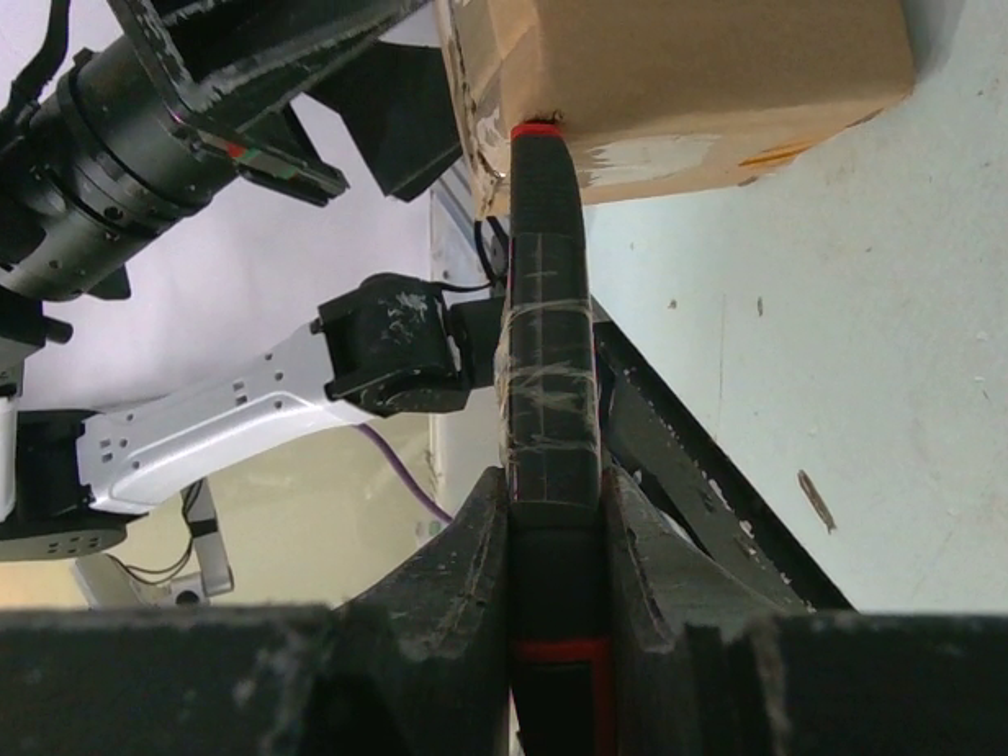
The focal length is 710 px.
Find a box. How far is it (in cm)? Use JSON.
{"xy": [701, 66], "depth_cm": 18.6}
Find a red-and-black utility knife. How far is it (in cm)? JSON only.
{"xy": [550, 328], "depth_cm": 13.3}
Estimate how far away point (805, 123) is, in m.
0.214
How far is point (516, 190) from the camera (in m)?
0.157
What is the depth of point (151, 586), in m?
0.790
